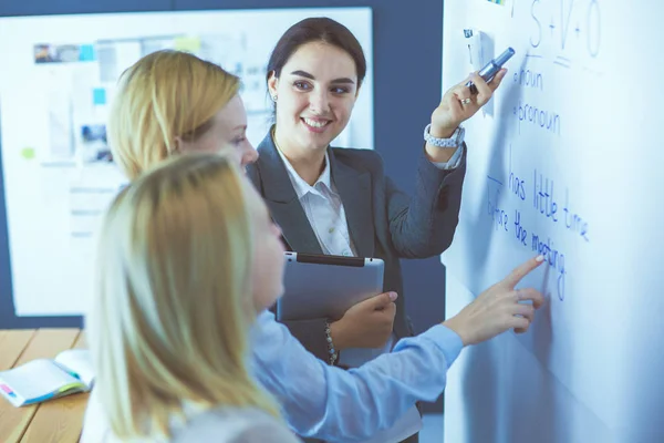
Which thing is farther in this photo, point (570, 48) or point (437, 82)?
point (437, 82)

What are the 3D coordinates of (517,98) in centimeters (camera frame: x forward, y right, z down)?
(137, 31, -21)

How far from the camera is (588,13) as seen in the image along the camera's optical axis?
1.08m

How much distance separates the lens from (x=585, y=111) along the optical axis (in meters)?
1.10

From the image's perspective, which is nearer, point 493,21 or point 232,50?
point 493,21

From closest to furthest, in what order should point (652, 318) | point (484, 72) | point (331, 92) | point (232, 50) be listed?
point (652, 318), point (484, 72), point (331, 92), point (232, 50)

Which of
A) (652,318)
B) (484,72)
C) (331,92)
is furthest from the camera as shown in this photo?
(331,92)

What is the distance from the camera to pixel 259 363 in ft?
3.52

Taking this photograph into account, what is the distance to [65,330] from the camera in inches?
95.5

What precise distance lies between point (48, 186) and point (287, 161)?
1.88 m

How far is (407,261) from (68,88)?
4.89 feet

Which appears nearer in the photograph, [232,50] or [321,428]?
[321,428]

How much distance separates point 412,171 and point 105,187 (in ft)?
3.99

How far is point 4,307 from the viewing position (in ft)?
10.9

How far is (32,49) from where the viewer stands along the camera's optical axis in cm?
311

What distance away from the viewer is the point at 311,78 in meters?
1.64

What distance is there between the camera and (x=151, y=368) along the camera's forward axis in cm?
83

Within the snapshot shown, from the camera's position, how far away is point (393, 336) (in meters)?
1.67

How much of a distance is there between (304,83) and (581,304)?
758 mm

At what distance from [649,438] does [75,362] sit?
4.72 ft

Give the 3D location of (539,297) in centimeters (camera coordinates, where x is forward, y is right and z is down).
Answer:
(128, 32, 12)

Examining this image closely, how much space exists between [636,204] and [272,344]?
49 cm

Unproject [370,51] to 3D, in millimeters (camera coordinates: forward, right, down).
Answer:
(3109, 145, -646)
